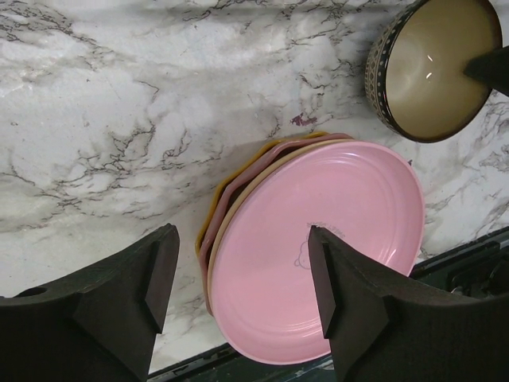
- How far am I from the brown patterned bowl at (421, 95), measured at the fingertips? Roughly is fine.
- about 10 in
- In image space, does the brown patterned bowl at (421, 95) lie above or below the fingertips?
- above
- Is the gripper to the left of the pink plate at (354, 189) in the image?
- yep
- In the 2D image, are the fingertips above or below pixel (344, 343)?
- above
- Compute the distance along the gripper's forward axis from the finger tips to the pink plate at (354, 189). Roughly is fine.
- about 3 in
